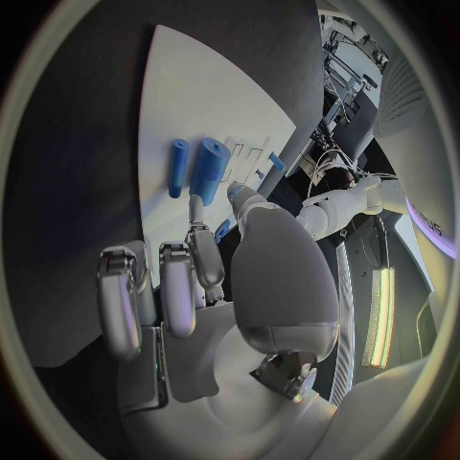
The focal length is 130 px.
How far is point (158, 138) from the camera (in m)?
0.09
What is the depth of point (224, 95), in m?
0.10
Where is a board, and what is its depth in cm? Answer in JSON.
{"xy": [183, 96], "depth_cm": 7.7}
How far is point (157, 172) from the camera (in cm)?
10.8
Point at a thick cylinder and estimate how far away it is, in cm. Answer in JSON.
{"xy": [209, 171], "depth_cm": 12.3}
